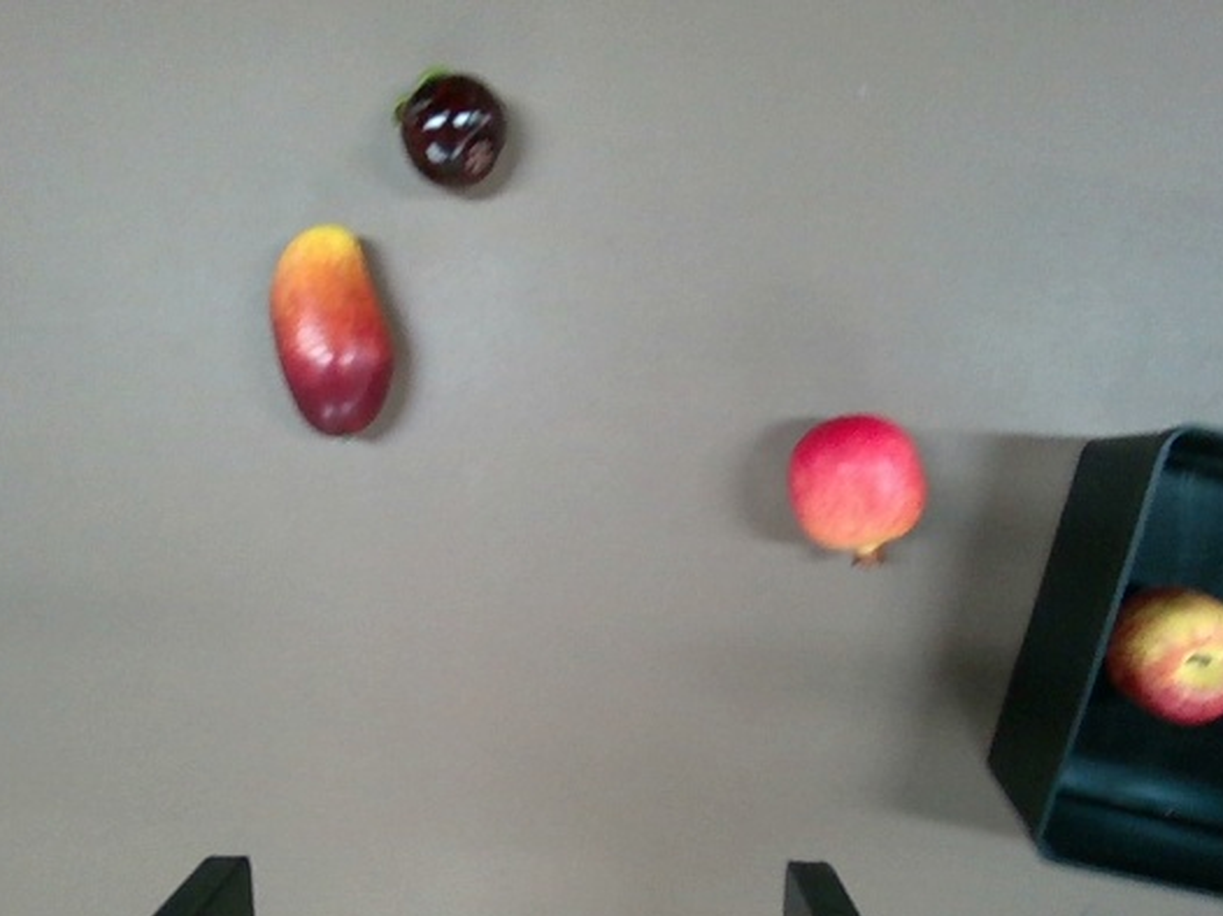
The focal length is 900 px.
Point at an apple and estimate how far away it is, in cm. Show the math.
Position in the image: (1184, 659)
Endpoints: (1159, 718), (1210, 598)
Size in pixels = √((1210 - 1159)² + (718 - 598)²) = 130 px
Actual size ≈ 7.2 cm
Depth = focal length · actual size / size in pixels = 900 · 7.2 / 130 = 49.8 cm
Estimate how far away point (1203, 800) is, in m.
0.574
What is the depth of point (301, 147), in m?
0.547
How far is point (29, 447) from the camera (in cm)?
59.7
